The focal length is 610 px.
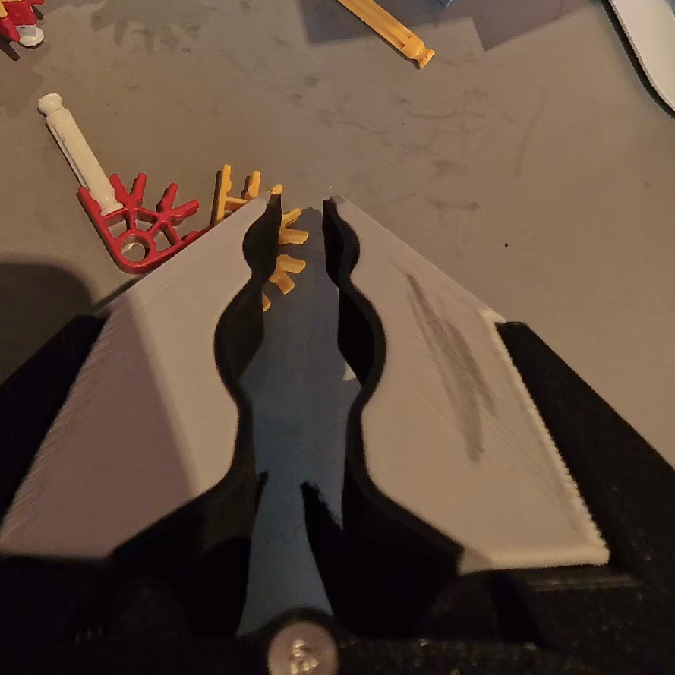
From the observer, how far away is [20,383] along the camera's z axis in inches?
3.26

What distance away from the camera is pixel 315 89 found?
16.8 centimetres

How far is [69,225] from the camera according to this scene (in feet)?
0.46

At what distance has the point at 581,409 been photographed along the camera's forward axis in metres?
0.08

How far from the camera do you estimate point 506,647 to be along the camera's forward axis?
0.06 m

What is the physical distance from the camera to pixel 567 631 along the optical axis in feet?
0.20

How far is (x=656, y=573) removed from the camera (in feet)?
0.22

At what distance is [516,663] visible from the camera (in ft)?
0.18

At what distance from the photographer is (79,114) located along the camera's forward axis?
14.5 centimetres
